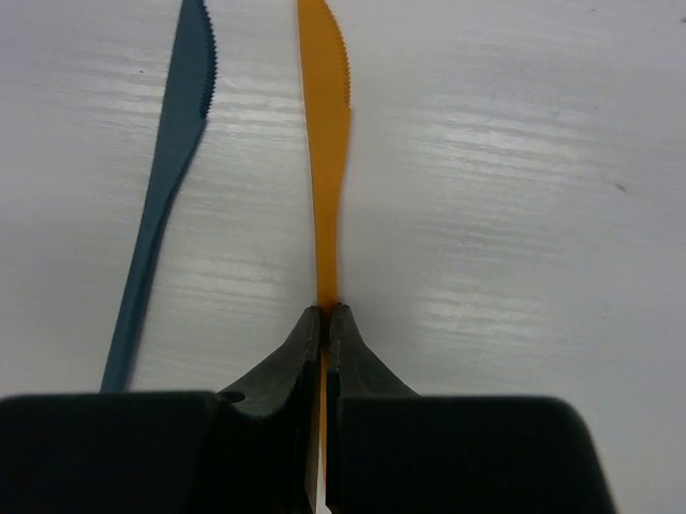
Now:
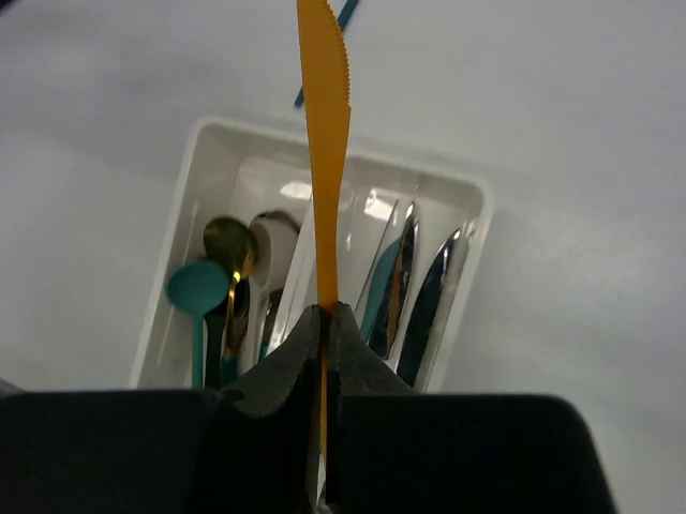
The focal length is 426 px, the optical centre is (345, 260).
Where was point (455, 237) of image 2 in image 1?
out of view
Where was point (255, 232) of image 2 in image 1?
out of view
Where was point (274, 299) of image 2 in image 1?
out of view
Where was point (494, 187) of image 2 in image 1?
out of view
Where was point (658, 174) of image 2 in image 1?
out of view
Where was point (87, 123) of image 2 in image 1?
out of view
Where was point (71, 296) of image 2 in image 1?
out of view
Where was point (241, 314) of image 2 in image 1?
out of view
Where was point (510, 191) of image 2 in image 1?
out of view
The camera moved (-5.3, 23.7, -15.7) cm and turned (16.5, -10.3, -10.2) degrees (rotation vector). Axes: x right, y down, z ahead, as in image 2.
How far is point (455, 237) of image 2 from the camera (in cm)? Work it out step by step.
Same point in image 1: out of view, so can't triangulate
Depth ≈ 28.5 cm
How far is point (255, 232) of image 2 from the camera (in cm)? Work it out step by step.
Same point in image 1: out of view, so can't triangulate
Depth ≈ 27.8 cm
